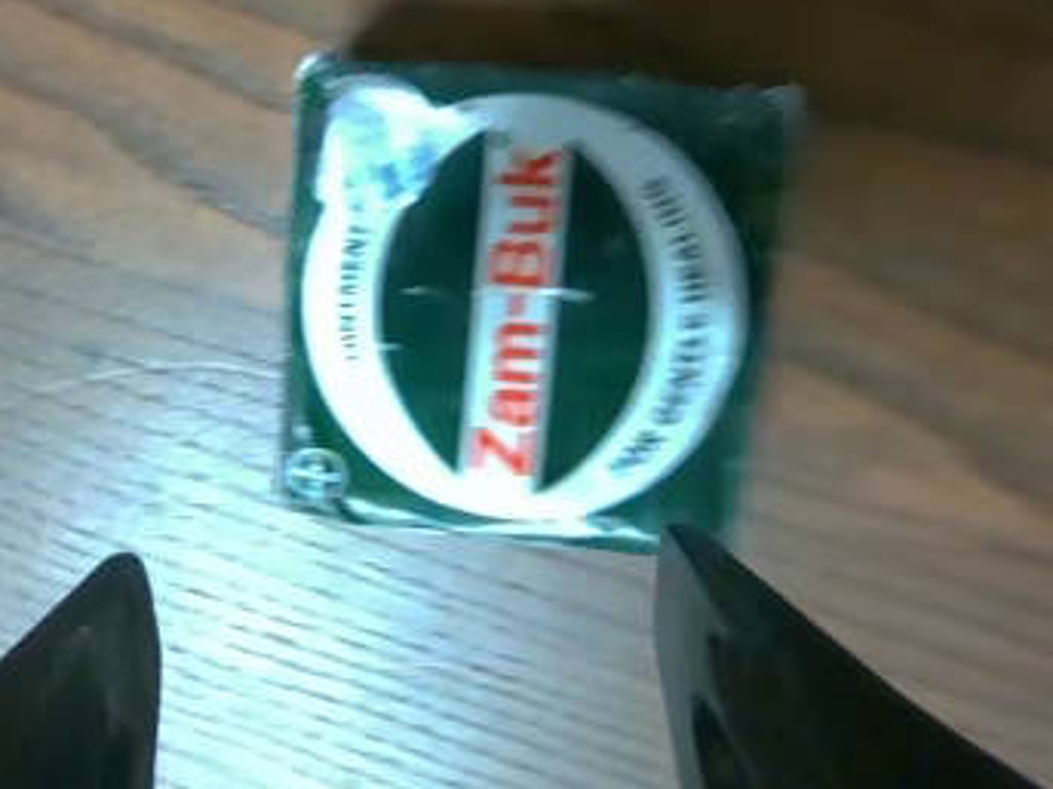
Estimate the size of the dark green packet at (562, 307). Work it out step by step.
True span ≈ 5.9 cm
Endpoints: (290, 288), (761, 322)
Span in the image = √((761 - 290)² + (322 - 288)²) = 472 px
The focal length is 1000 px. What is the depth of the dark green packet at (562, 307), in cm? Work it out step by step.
Depth = focal length · true span / span in the image = 1000 · 5.9 / 472 = 12.5 cm
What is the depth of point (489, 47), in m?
0.148
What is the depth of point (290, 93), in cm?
15.3
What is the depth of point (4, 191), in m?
0.163
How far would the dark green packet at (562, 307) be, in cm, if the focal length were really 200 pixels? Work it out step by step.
Depth = focal length · true span / span in the image = 200 · 5.9 / 472 = 2.5 cm
